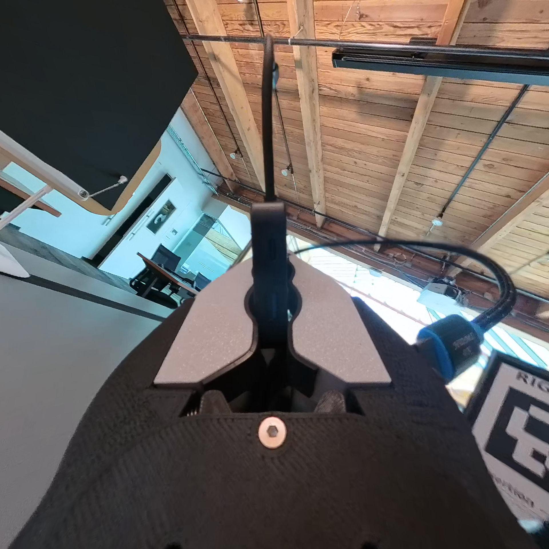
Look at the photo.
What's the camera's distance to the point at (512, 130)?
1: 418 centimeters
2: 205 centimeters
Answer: 2
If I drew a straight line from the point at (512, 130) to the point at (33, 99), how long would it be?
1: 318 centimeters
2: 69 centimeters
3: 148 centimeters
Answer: 1
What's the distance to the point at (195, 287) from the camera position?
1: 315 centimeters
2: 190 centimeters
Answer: 1
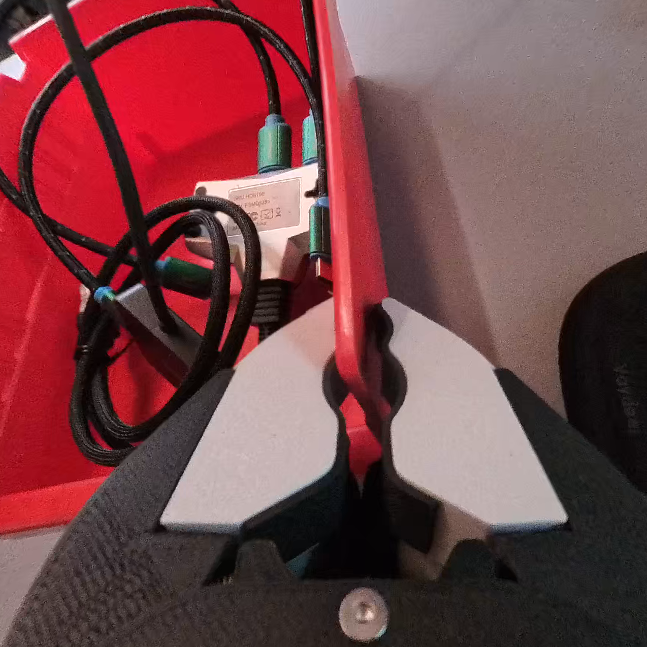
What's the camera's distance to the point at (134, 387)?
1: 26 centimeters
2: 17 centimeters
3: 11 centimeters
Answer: 1
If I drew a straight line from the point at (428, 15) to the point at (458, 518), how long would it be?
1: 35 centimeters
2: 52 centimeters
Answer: 1
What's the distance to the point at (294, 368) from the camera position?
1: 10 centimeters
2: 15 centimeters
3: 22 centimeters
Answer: 1
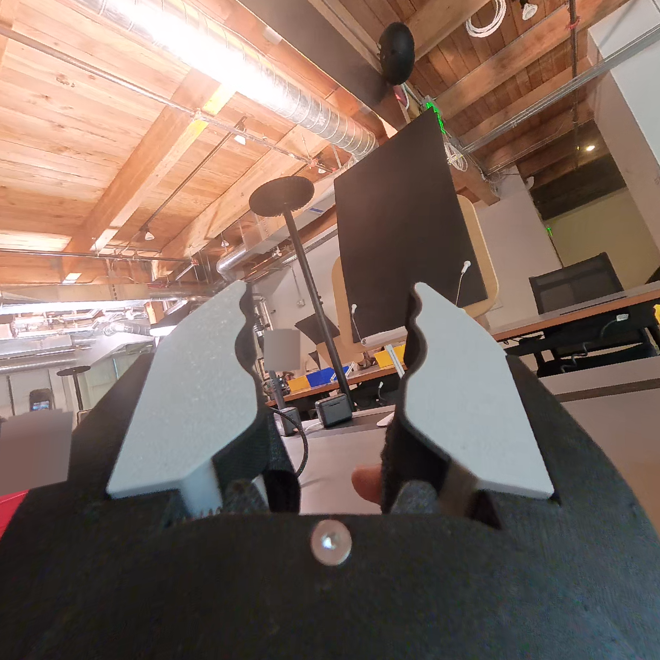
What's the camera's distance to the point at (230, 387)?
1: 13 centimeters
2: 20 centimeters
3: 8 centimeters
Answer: 3
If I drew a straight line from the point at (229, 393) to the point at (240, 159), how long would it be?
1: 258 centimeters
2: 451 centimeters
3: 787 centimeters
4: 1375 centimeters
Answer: 2
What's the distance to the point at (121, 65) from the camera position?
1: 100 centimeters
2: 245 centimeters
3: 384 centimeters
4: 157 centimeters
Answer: 2
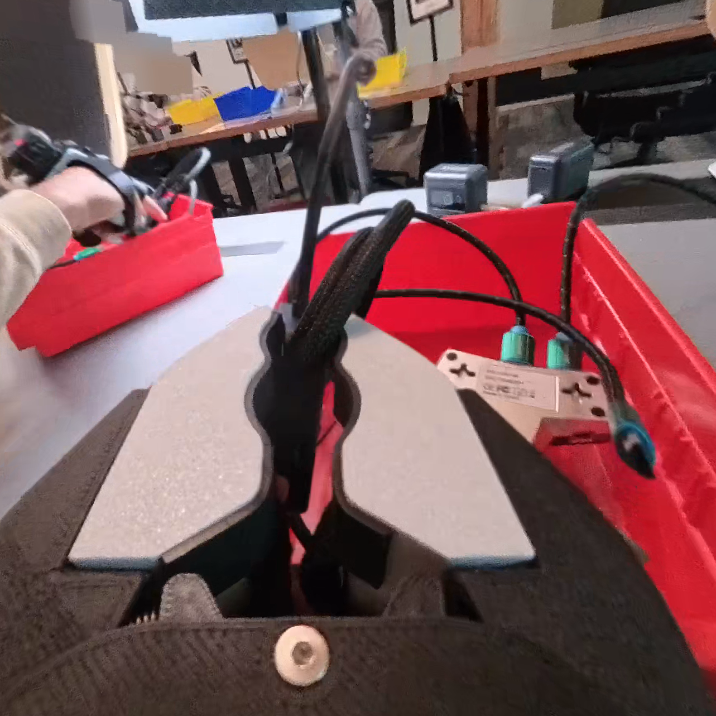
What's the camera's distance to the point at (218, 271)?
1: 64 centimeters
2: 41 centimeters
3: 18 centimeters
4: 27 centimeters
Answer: 1
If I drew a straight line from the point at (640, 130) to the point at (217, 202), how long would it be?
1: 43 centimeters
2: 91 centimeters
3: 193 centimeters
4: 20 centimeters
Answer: 3
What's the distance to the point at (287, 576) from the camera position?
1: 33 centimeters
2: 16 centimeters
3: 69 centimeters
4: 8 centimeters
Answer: 2
